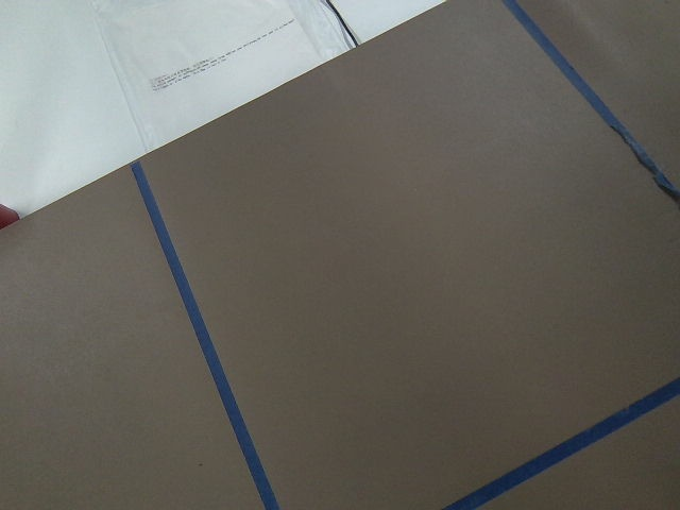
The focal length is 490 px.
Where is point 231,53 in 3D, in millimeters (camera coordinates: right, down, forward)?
(-135, -252, 610)

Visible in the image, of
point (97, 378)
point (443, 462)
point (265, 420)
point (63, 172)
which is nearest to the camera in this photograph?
point (443, 462)

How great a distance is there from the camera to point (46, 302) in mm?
454

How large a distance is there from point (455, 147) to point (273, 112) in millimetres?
180

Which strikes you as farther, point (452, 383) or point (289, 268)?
point (289, 268)

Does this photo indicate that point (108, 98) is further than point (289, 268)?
Yes

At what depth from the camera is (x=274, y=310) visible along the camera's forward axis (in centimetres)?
42.5

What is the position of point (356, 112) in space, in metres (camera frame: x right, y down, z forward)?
(0.015, -0.141, 0.477)

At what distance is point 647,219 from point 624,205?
0.83 inches

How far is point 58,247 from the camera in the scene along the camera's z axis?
1.543 ft

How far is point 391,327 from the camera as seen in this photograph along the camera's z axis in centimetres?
40.8

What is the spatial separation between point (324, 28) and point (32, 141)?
1.247 feet

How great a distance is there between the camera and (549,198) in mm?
426

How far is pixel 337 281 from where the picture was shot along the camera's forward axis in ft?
1.40

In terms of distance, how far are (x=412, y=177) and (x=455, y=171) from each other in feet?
0.12

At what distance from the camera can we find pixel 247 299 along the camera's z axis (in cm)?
43.1

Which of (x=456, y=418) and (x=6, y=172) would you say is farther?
(x=6, y=172)

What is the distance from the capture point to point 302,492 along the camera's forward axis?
1.235ft

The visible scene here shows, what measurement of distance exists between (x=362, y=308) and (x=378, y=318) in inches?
0.62

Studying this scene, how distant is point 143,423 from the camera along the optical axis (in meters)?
0.41

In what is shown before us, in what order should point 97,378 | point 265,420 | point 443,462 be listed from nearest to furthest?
point 443,462 → point 265,420 → point 97,378

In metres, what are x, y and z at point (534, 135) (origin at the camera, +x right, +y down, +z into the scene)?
(0.175, -0.111, 0.446)

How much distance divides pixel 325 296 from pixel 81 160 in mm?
358
